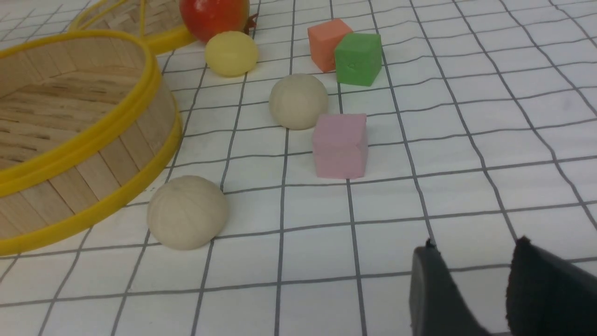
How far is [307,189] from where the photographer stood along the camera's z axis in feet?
1.087

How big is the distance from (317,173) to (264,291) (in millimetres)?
105

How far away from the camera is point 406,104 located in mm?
388

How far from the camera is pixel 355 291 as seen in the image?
264 mm

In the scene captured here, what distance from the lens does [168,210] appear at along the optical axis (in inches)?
11.31

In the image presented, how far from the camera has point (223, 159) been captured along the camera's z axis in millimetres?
372

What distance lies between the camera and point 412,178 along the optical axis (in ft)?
1.058

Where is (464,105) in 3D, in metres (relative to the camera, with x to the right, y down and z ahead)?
(0.138, -0.062, 0.373)

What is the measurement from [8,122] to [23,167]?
0.523ft

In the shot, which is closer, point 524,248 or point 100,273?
point 524,248

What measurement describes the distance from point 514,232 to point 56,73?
1.492 feet

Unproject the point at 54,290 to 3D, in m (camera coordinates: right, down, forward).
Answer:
(-0.178, 0.081, 0.300)

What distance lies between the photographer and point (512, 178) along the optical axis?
30.6 cm

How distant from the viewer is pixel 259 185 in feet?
1.124

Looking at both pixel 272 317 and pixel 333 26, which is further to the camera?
pixel 333 26

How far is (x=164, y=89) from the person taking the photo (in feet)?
1.240

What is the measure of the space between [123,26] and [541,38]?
489 mm

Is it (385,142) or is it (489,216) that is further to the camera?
(385,142)

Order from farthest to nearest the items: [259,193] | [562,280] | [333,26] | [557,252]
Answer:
1. [333,26]
2. [259,193]
3. [557,252]
4. [562,280]

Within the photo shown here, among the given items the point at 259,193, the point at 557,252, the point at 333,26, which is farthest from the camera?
the point at 333,26

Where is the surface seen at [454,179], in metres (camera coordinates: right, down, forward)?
(0.109, 0.003, 0.315)

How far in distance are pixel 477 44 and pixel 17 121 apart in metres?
0.459

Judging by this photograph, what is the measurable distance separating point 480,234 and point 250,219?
161mm
